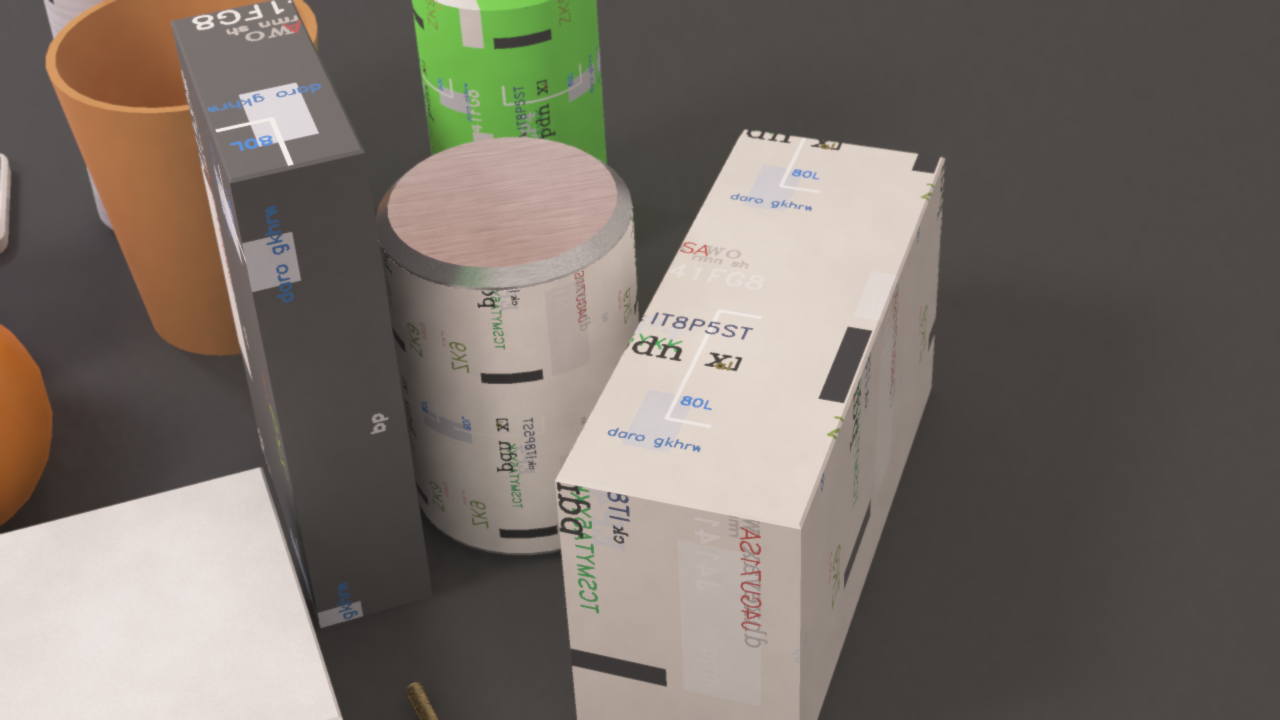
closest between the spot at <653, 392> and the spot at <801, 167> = The spot at <653, 392>
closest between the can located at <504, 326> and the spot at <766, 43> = The can located at <504, 326>
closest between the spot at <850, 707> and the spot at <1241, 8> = The spot at <850, 707>
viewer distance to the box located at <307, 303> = 52.9 centimetres
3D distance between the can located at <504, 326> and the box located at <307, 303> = 5.9 centimetres
